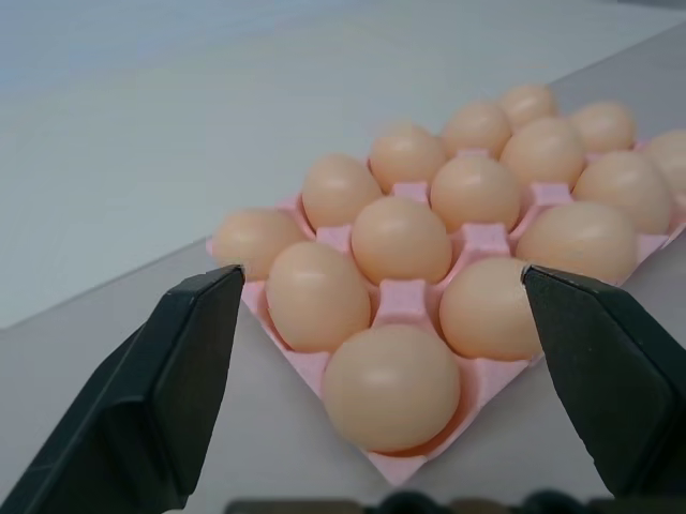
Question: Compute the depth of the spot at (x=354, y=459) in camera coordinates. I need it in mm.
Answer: 147

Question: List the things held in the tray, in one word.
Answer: Eggs

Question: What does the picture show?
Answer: Light brown eggs sit in a pink tray on a grey surface, with a gripper's dark jaws on either side.

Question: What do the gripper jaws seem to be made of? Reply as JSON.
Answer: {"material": "plastic"}

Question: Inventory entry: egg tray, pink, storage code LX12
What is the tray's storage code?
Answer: The tray's storage code is LX12.

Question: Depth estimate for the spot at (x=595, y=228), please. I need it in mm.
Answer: 155

